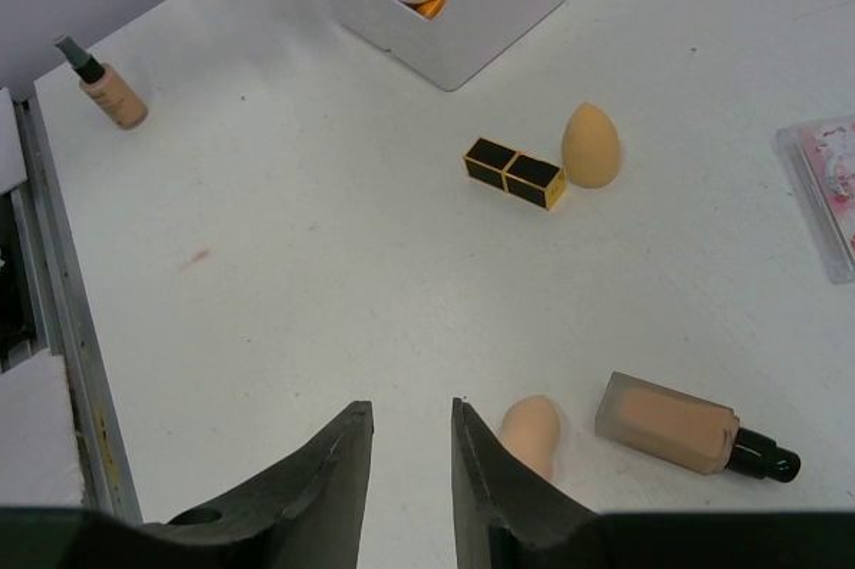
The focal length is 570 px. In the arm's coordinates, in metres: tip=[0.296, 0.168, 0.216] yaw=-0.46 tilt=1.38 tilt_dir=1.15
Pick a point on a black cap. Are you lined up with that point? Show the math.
Black cap: at (758, 459)
Where the gripper would land if lowered vertically: (501, 540)
Gap right in the image ≈ 0.136 m
Gap up in the image ≈ 0.029 m
Image right, in the arm's axes = (cos(yaw), sin(yaw)) = (cos(-0.46), sin(-0.46)) = (0.896, -0.444)
Image up, in the arm's axes = (-sin(yaw), cos(yaw)) = (0.444, 0.896)
Move = gap right * image right + gap up * image up = 0.136 * (0.896, -0.444) + 0.029 * (0.444, 0.896) = (0.135, -0.034) m
New position = tip + move = (0.296, 0.168) + (0.135, -0.034) = (0.431, 0.134) m
Distance to move = sqrt(0.135^2 + (-0.034)^2) = 0.139 m
Lined up (within 0.02 m)? 0.139 >= 0.02, so no
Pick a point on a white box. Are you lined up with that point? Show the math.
White box: at (449, 46)
Where the gripper would land if lowered vertically: (501, 540)
Gap right in the image ≈ -0.015 m
Gap up in the image ≈ 0.365 m
Image right, in the arm's axes = (cos(yaw), sin(yaw)) = (cos(-0.46), sin(-0.46)) = (0.896, -0.444)
Image up, in the arm's axes = (-sin(yaw), cos(yaw)) = (0.444, 0.896)
Move = gap right * image right + gap up * image up = -0.015 * (0.896, -0.444) + 0.365 * (0.444, 0.896) = (0.149, 0.334) m
New position = tip + move = (0.296, 0.168) + (0.149, 0.334) = (0.445, 0.502) m
Distance to move = sqrt(0.149^2 + 0.334^2) = 0.366 m
Lined up (within 0.02 m)? 0.366 >= 0.02, so no
